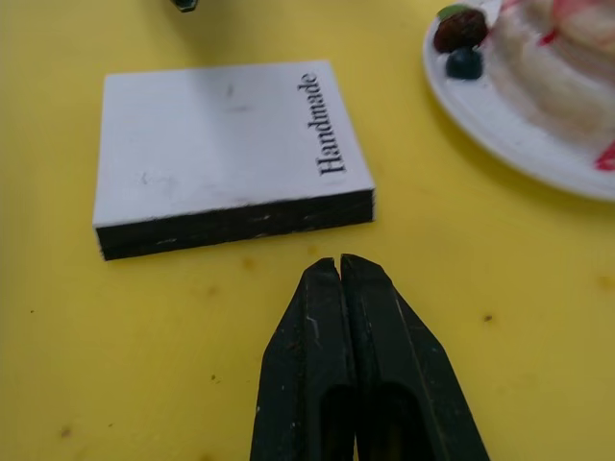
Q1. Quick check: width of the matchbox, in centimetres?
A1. 8.4 cm

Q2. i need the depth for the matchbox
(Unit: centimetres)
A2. 12.5 cm

